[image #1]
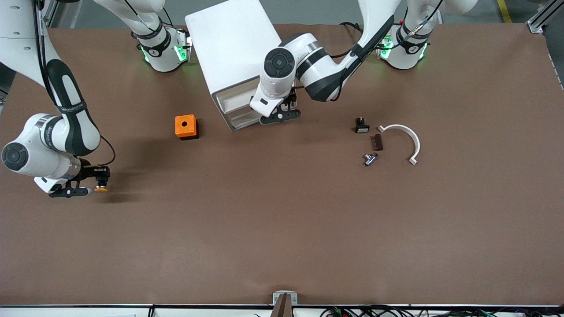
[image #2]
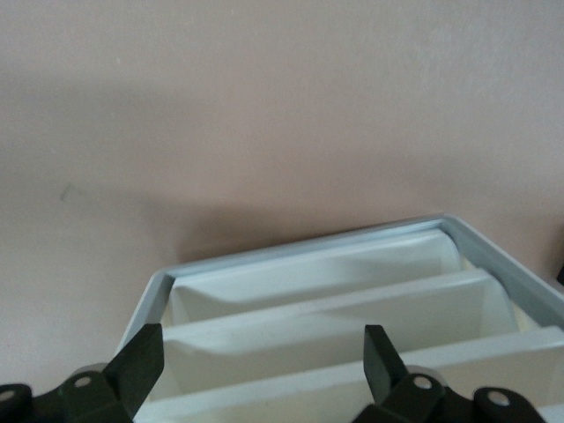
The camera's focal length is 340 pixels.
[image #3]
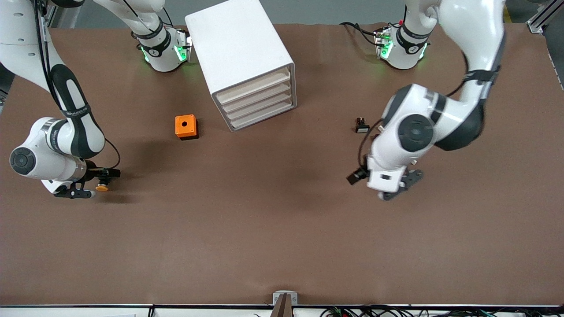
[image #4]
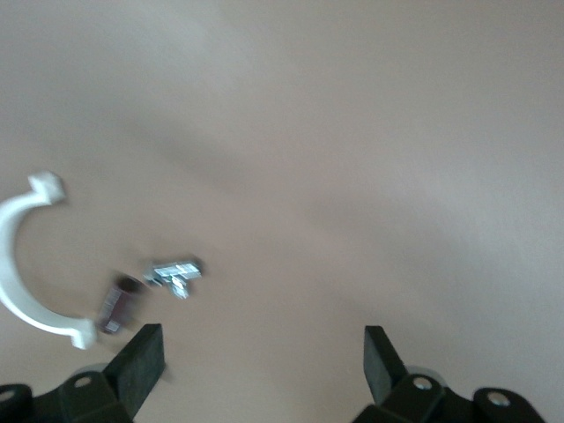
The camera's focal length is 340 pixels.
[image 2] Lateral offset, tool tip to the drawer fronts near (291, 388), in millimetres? right: 14
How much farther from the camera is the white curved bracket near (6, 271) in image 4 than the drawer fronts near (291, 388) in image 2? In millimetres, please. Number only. 198
